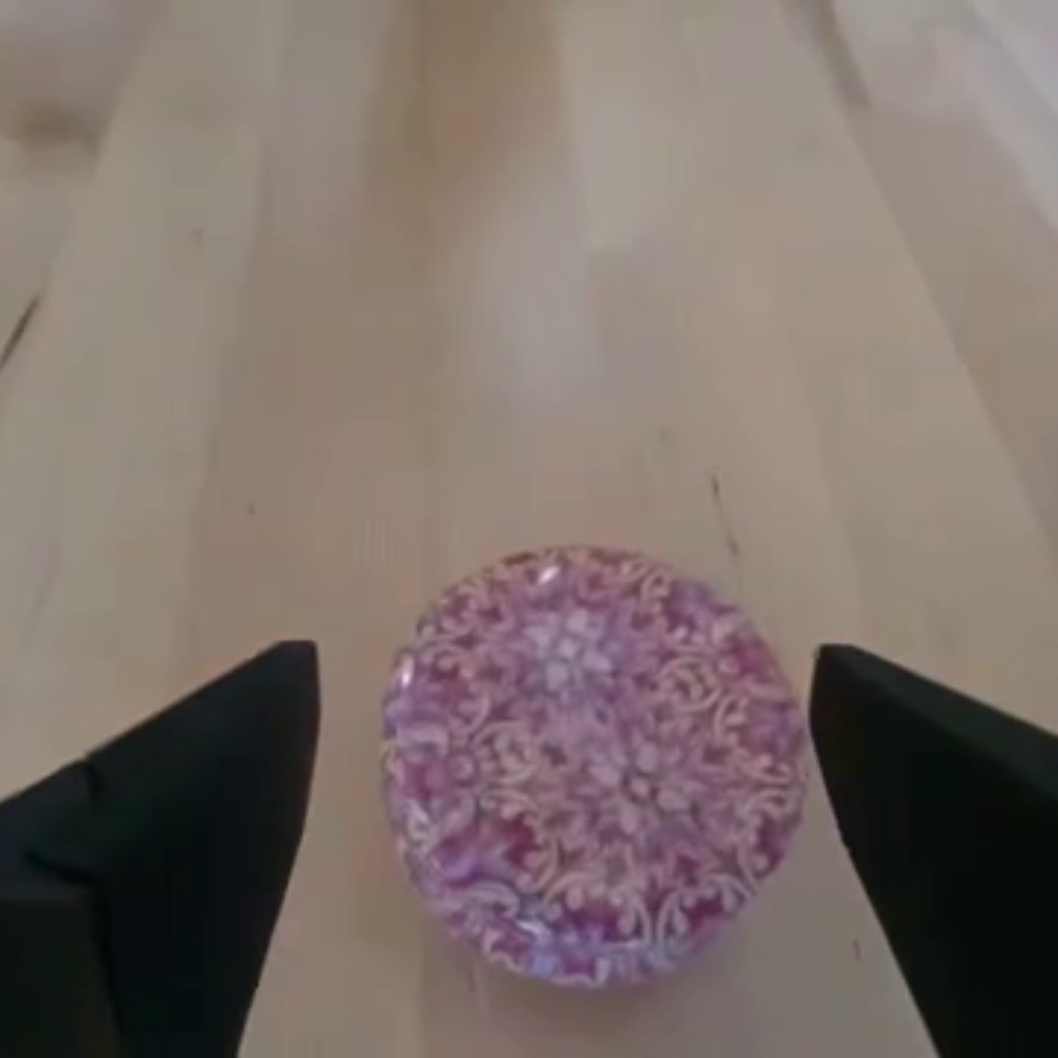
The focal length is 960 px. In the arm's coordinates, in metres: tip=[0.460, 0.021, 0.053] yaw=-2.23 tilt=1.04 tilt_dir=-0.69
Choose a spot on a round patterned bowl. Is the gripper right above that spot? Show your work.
Round patterned bowl: pixel (592, 703)
Going straight down, the gripper lands at: (553, 783)
Offset right in the image: about 0.006 m
Offset up in the image: about 0.012 m
Image right, in the arm's axes = (cos(yaw), sin(yaw)) = (cos(-2.23), sin(-2.23)) = (-0.612, -0.790)
Image up, in the arm's axes = (-sin(yaw), cos(yaw)) = (0.790, -0.612)
Move = offset right * image right + offset up * image up = 0.006 * (-0.612, -0.790) + 0.012 * (0.790, -0.612) = (0.006, -0.012) m
Goal = tip + move = (0.460, 0.021) + (0.006, -0.012) = (0.466, 0.009) m
Distance to move = sqrt(0.006^2 + (-0.012)^2) = 0.013 m
Lined up (within 0.02 m)? 0.013 < 0.02, so yes
